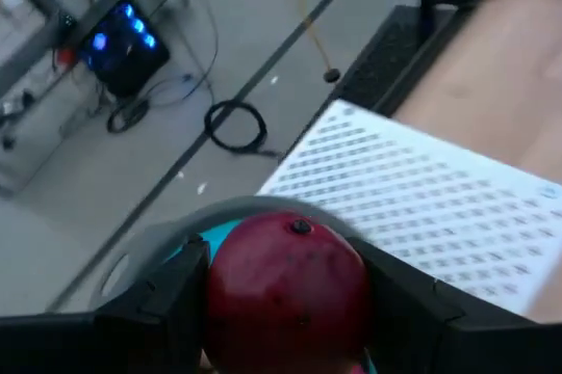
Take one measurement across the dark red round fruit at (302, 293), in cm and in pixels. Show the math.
Actual size ≈ 3.8 cm
Edges: (208, 293), (368, 293)
Size in the image = 368 - 208 = 160 px
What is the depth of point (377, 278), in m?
0.08
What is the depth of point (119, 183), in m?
2.00
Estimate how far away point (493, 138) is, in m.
0.41
